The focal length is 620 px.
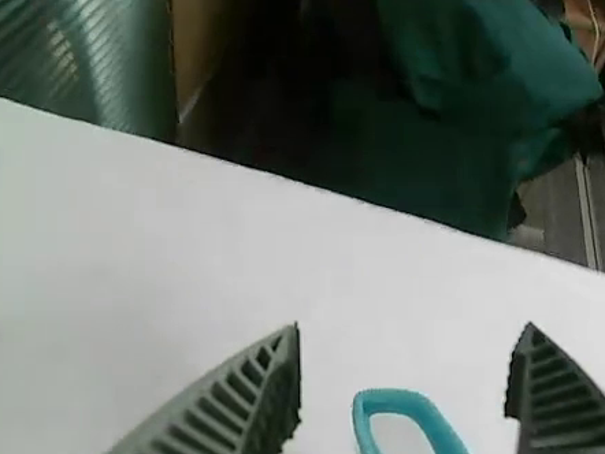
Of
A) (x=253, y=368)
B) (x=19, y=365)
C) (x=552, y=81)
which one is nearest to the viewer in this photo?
(x=253, y=368)

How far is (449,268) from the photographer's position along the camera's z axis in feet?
1.723

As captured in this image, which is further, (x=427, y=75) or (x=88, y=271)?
(x=427, y=75)

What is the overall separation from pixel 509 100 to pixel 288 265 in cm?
42.0

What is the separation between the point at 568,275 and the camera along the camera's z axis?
1.763ft

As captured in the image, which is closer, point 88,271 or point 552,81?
point 88,271

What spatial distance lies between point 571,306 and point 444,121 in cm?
37.4

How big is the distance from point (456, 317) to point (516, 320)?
0.052 m

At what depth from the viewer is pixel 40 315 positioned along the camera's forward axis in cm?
44.9

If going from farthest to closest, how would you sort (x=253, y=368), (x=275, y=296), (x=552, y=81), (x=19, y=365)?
1. (x=552, y=81)
2. (x=275, y=296)
3. (x=19, y=365)
4. (x=253, y=368)

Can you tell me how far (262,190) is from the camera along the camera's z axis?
555 millimetres

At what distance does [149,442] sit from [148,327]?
14.63 inches

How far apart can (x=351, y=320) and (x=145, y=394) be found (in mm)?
158

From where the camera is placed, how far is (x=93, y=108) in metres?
1.003

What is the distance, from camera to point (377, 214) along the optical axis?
1.820 ft

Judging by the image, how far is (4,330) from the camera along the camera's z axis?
1.441 ft

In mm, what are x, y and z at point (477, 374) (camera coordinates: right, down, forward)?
(131, 111, 464)

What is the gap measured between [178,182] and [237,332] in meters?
0.159

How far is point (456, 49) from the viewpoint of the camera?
78.0 centimetres

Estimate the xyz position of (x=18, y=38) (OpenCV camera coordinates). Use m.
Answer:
(-0.369, -0.245, 0.821)

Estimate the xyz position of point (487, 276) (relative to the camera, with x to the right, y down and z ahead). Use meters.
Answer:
(0.159, 0.043, 0.525)

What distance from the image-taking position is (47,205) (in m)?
0.514

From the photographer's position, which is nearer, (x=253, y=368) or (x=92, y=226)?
(x=253, y=368)
